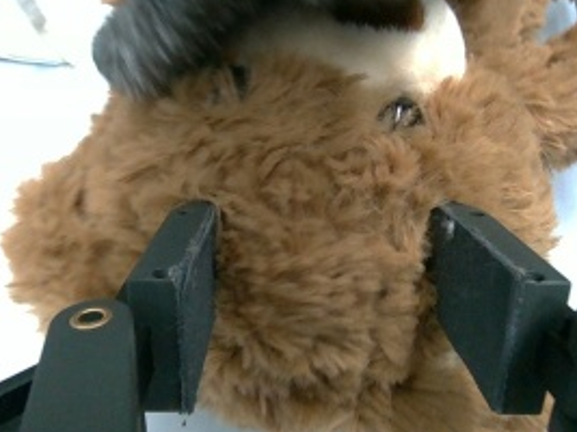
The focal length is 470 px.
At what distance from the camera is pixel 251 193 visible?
0.093m

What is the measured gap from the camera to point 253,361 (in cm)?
9.3

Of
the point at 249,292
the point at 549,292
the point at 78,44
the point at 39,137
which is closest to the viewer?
the point at 549,292

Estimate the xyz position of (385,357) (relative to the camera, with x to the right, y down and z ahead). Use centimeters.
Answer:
(1.9, 2.8, 9.3)

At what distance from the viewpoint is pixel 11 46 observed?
287mm

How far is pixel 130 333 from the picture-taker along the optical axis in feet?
0.200

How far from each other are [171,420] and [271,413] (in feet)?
0.277

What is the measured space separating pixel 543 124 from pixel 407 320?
0.088 metres

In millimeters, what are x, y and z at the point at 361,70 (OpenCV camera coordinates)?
(16, -31, 99)

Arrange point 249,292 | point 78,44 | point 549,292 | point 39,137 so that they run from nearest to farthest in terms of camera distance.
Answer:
point 549,292 → point 249,292 → point 39,137 → point 78,44

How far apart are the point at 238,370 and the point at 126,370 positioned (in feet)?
0.139

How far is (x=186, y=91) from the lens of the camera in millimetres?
99

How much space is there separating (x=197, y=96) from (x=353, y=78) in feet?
0.109

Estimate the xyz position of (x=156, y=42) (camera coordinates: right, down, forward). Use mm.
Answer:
(-27, -35, 94)

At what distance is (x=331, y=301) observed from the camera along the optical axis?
0.090 m

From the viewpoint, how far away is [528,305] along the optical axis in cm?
6.9

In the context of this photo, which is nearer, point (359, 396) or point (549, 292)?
point (549, 292)

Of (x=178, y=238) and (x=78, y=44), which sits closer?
(x=178, y=238)

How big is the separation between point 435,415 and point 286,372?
31 mm

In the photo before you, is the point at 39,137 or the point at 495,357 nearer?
the point at 495,357

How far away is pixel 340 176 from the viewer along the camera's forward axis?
3.66 inches

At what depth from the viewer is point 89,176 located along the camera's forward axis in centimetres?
9.7
